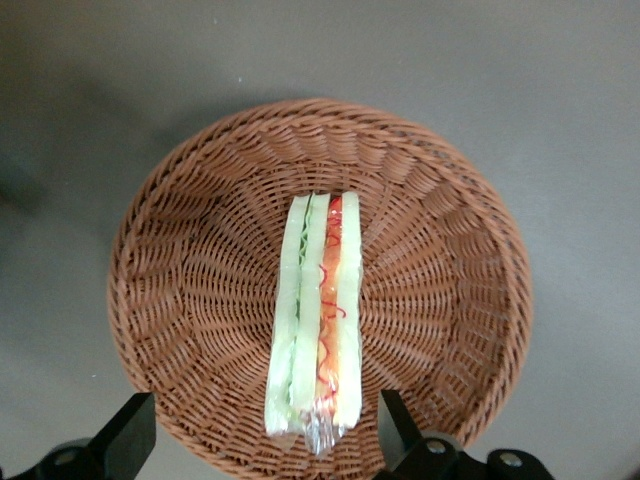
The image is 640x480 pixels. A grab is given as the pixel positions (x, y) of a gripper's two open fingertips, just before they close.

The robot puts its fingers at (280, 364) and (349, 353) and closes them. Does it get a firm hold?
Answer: No

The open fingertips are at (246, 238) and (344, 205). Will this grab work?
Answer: No

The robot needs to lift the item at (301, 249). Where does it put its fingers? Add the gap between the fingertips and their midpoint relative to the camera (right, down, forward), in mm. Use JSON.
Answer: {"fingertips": [[249, 355], [383, 342]], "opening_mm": 82, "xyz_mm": [-4, 63, 234]}

